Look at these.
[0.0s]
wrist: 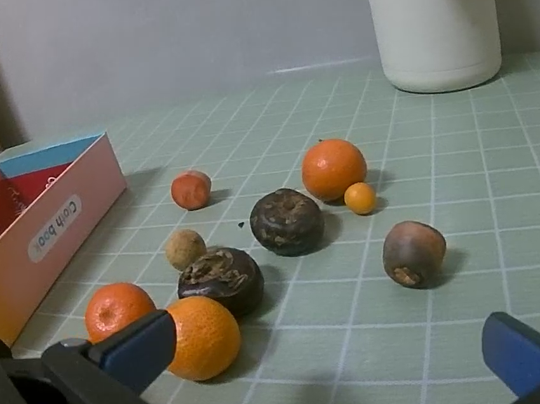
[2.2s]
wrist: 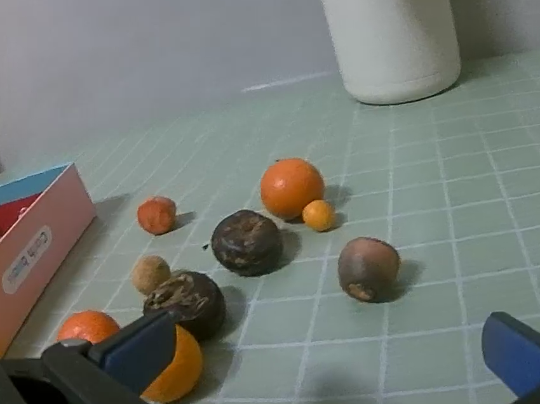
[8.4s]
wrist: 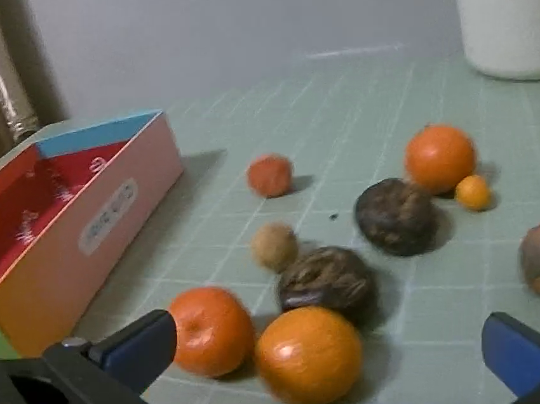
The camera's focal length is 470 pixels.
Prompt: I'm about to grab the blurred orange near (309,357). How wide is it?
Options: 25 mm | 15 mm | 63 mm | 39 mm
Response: 39 mm

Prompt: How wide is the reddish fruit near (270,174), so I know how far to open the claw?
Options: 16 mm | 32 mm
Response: 32 mm

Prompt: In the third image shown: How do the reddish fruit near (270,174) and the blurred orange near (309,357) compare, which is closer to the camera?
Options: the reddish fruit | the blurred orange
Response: the blurred orange

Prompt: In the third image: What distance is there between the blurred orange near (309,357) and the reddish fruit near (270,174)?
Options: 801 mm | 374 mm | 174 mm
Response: 174 mm

